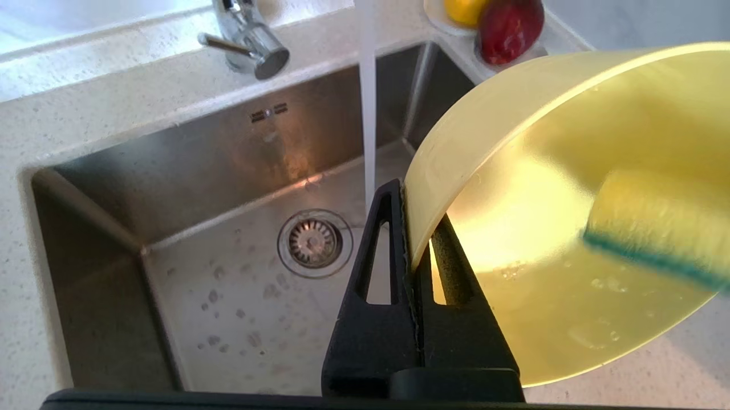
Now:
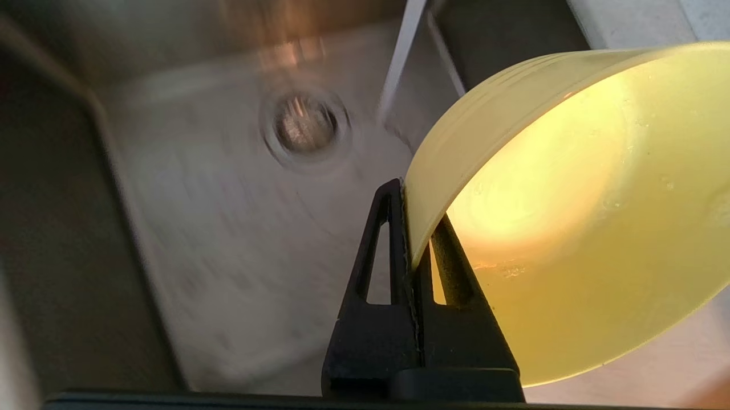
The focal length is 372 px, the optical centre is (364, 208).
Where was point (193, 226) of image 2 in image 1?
[225, 346]
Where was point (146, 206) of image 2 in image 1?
[185, 334]
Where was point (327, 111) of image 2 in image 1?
[332, 228]
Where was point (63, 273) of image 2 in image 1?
[119, 388]
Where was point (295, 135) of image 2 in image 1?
[308, 253]
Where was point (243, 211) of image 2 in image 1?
[269, 326]
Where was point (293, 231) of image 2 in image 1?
[314, 338]
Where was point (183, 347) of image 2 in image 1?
out of view
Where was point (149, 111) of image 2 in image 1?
[186, 253]
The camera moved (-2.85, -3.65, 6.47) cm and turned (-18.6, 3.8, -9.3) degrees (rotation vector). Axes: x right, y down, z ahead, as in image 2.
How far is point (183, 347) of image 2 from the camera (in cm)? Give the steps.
In image 1: out of view, so can't triangulate
Depth by eye ~ 42.3 cm
